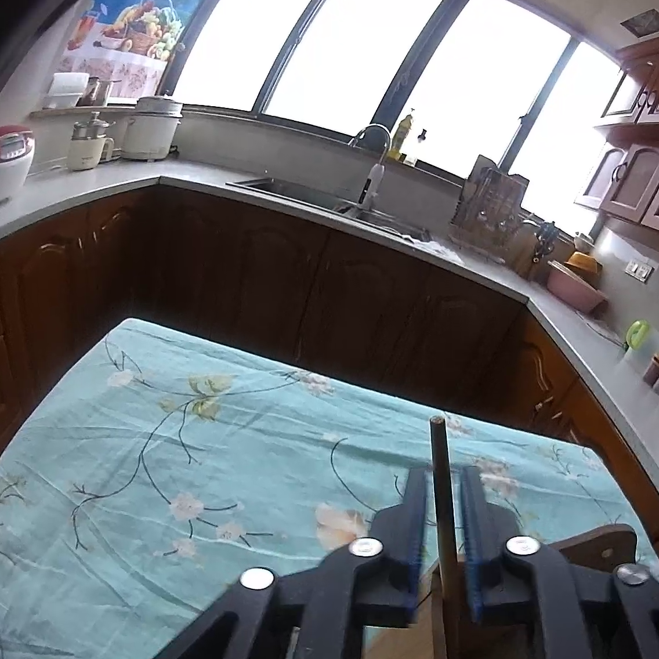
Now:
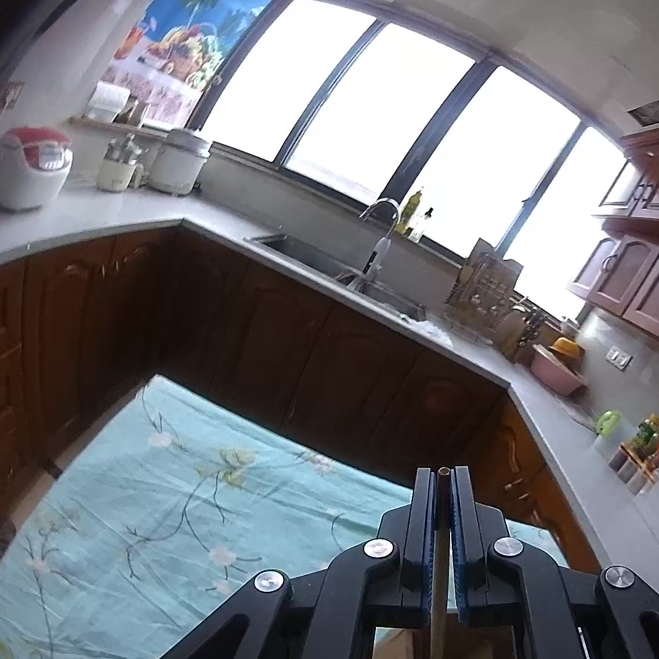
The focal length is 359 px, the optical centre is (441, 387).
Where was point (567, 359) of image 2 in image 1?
[585, 274]
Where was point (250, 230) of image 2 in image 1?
[233, 177]
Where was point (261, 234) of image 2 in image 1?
[246, 179]
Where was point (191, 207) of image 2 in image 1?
[169, 167]
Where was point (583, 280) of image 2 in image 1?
[593, 192]
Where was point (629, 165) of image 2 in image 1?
[628, 76]
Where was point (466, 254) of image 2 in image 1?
[466, 175]
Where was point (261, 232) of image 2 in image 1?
[245, 177]
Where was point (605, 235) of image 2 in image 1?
[611, 146]
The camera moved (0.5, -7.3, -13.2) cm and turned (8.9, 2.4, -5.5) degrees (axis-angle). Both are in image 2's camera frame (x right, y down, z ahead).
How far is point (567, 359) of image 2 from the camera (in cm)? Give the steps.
In image 1: (585, 274)
Lens distortion: too large to triangulate
Depth ≈ 175.5 cm
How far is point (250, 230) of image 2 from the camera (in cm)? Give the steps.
In image 1: (233, 177)
Lens distortion: too large to triangulate
Depth ≈ 121.2 cm
